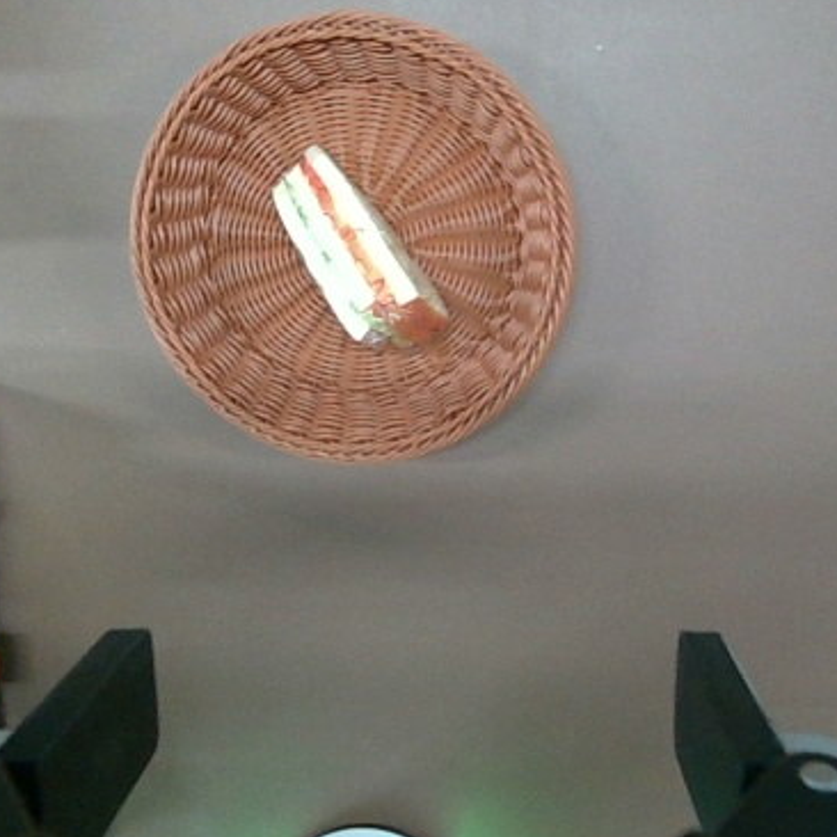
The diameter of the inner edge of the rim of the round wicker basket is 27.4 cm.
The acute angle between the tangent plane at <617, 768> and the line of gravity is 90 deg.
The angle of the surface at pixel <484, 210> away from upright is 88 deg.
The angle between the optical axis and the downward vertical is 16 deg.
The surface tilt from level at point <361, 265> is 41 deg.
